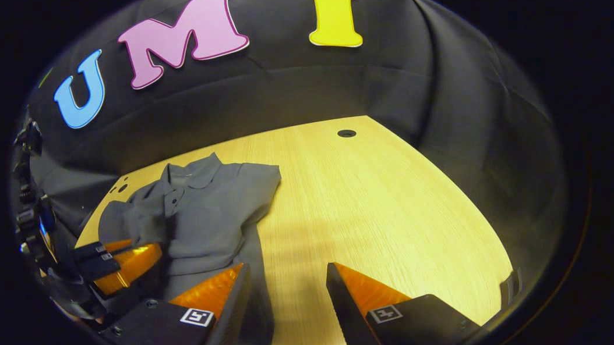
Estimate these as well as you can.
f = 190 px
farther item, the spot at pixel (353,88) vs the spot at pixel (169,98): The spot at pixel (353,88)
the spot at pixel (269,177) depth estimate: 0.318 m
estimated 3D distance, the spot at pixel (129,149) to the spot at pixel (169,98): 0.301 m
